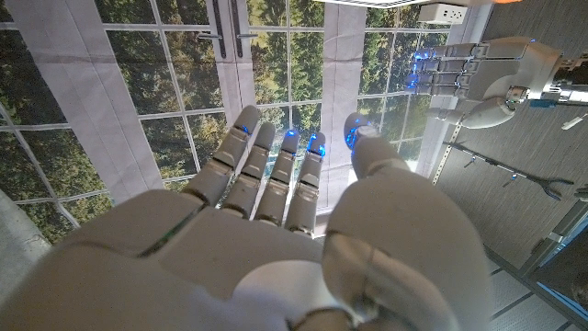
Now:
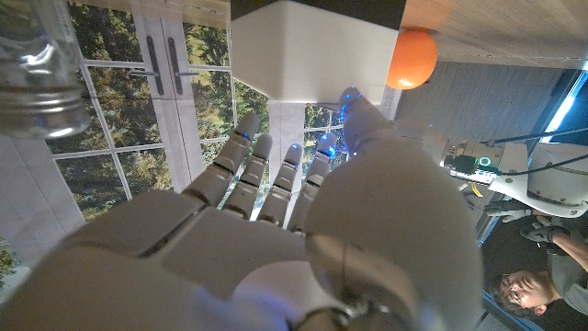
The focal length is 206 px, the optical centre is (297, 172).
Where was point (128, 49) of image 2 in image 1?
[197, 11]
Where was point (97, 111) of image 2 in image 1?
[172, 75]
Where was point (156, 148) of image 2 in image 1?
[218, 112]
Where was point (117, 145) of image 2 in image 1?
[186, 108]
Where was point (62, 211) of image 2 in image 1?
[145, 167]
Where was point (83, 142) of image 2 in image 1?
[160, 105]
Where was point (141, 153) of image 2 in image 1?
[206, 116]
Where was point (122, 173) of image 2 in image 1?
[190, 135]
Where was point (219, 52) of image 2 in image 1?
[277, 11]
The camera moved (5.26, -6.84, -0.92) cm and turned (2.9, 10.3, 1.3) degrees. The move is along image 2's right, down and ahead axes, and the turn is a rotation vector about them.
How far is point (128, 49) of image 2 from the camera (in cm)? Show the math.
In image 1: (197, 11)
Lens distortion: small, but non-square pixels can throw off triangulation
Depth by eye ≈ 48.7 cm
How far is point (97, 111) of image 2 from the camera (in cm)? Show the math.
In image 1: (172, 75)
Lens distortion: small, but non-square pixels can throw off triangulation
Depth by eye ≈ 50.5 cm
